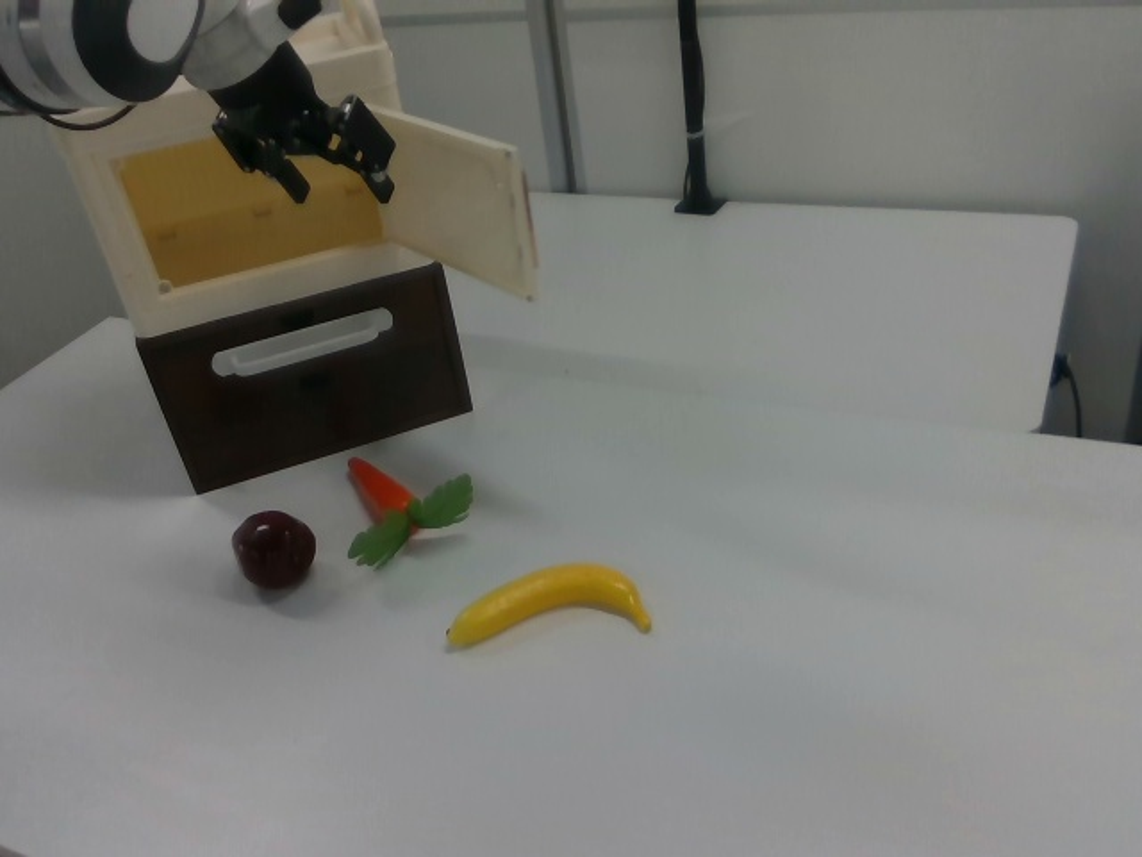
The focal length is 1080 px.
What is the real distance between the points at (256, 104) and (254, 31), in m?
0.061
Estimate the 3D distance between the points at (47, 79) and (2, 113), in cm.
8.2
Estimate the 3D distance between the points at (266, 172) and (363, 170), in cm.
10.2
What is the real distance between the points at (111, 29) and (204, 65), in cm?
12.3
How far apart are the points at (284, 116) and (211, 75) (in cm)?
6.7
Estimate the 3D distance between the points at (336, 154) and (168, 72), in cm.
19.8
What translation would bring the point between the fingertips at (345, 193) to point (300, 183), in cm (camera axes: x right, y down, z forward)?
-4.3, -1.2, 1.0
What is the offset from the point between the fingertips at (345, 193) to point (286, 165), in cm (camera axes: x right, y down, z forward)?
-5.1, -2.3, -0.9
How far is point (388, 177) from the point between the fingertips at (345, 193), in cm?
5.9
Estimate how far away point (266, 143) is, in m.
0.906
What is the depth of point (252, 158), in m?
0.959
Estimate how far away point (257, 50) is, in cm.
80.5
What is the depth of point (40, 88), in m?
0.711
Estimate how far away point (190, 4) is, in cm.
72.1
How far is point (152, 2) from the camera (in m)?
0.694
